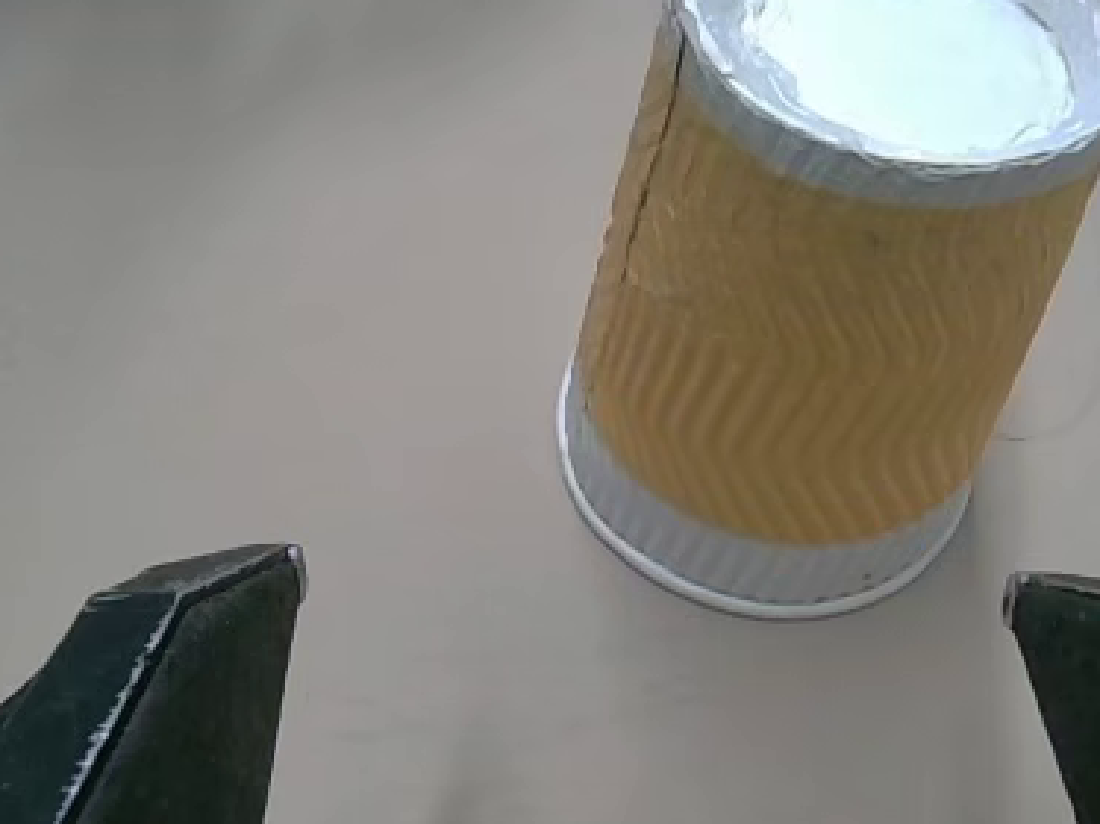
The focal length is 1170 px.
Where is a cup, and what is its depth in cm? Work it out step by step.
Pixel: (857, 381)
Opposite edges: (625, 161), (1036, 330)
Size in the image = sqrt((1036 - 625)^2 + (330 - 161)^2) = 444 px
Physical size ≈ 5.6 cm
Depth = focal length * physical size / size in the image = 1170 * 5.6 / 444 = 14.8 cm
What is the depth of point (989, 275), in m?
0.134
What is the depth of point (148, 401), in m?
0.188
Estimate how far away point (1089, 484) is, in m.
0.189
